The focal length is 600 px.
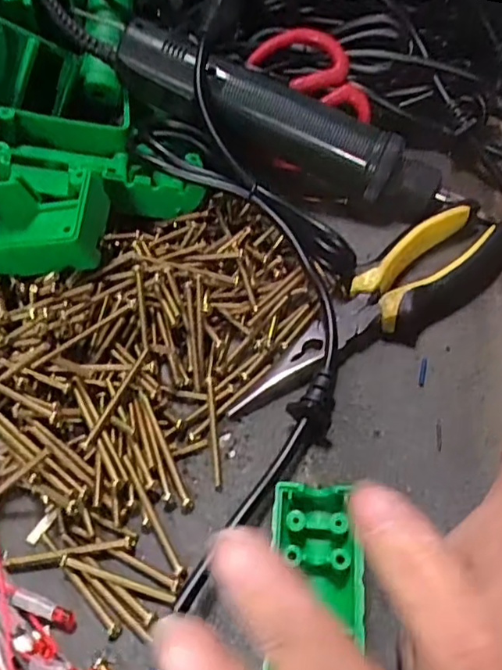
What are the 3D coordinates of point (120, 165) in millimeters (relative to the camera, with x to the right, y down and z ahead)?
(-80, -104, 369)

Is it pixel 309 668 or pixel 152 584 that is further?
pixel 152 584

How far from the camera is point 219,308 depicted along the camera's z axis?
1.043ft

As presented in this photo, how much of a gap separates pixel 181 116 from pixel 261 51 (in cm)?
14.9

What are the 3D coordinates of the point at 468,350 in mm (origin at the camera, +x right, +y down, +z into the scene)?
(114, 8, 313)

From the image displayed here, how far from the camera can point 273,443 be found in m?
0.28

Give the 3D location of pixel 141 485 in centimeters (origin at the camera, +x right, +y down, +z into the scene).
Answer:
(-4.8, 6.6, 26.4)

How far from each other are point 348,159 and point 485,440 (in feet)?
0.61

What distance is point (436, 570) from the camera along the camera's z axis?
135 mm

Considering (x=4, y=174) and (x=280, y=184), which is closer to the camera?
(x=4, y=174)

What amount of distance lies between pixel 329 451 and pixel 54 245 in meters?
0.16

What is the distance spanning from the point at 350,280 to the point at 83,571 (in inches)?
7.76

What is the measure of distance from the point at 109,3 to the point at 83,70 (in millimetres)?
54

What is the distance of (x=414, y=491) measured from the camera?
266 millimetres

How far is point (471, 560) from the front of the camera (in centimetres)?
19.9

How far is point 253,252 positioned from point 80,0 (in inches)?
9.37

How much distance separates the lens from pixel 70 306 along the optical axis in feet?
0.96

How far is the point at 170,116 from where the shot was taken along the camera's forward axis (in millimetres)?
370

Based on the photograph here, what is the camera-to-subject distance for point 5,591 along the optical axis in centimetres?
24.7

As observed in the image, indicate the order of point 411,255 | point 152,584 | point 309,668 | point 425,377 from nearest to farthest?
point 309,668
point 152,584
point 425,377
point 411,255

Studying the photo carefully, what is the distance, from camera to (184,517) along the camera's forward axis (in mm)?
263

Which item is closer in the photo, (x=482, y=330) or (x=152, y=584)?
(x=152, y=584)

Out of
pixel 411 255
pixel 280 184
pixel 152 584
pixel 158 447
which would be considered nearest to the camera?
pixel 152 584
